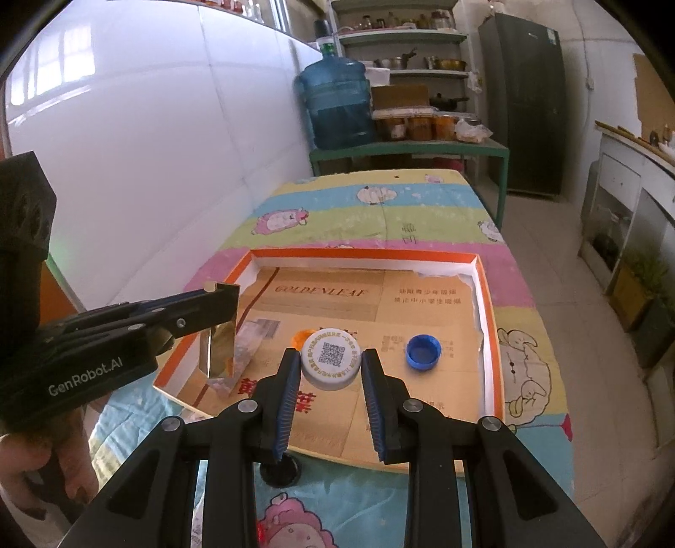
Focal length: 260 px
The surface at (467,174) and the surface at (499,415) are 215.1 cm apart.
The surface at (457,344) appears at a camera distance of 21.4 cm.
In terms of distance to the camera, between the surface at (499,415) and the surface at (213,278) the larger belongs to the surface at (213,278).
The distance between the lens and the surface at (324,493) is 14.2 cm.
